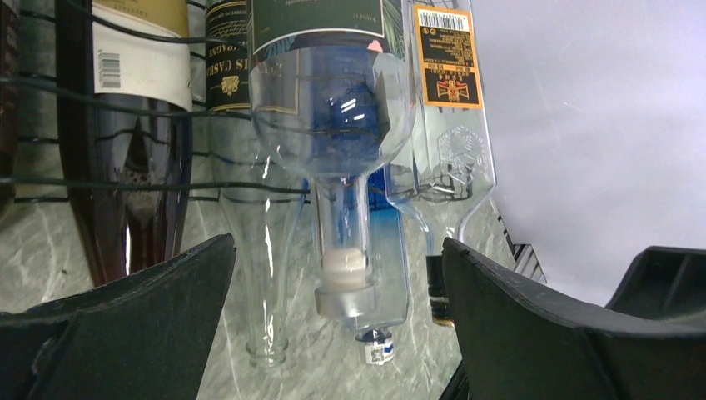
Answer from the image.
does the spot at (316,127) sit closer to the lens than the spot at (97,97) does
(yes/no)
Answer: Yes.
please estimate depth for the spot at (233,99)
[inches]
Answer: 9.8 in.
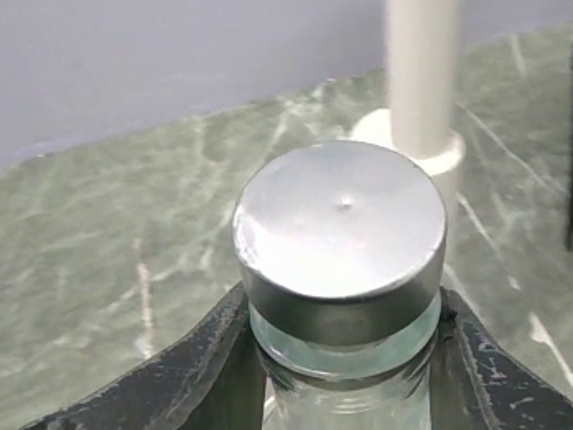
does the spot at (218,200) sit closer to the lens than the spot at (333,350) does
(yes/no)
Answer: No.
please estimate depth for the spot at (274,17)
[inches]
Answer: 22.0 in.
